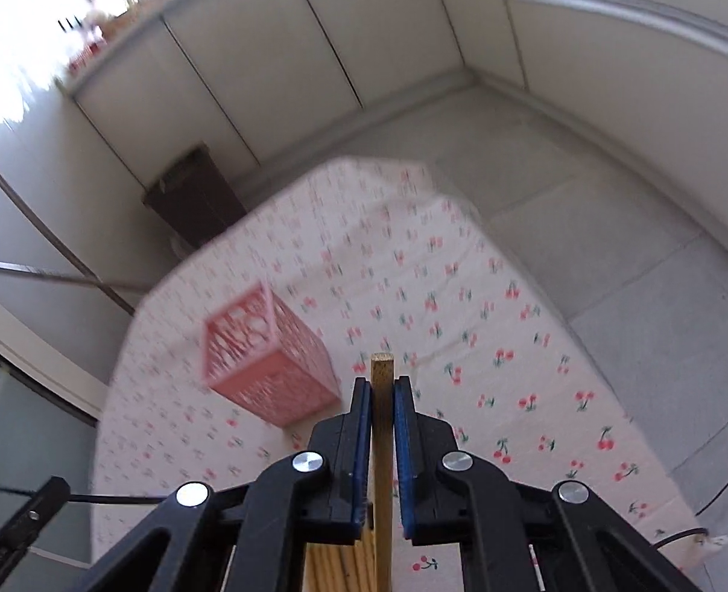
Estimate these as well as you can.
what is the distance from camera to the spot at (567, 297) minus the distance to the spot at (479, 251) 205 millimetres
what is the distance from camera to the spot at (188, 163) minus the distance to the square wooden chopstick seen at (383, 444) 955 millimetres
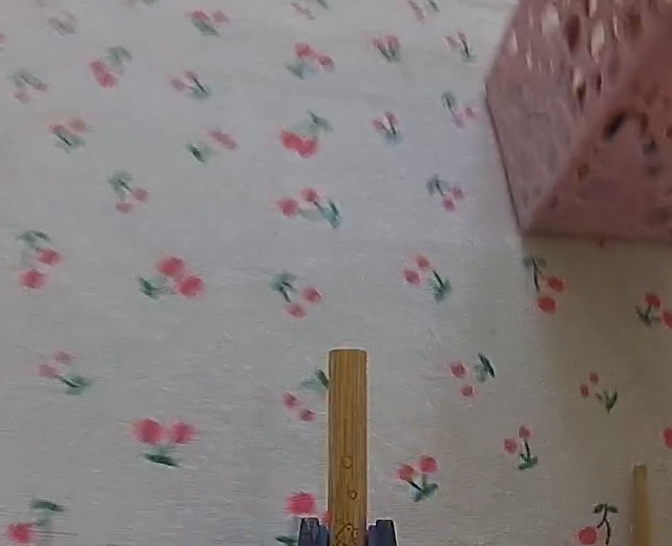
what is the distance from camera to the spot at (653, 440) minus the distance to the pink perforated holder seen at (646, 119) 25 millimetres
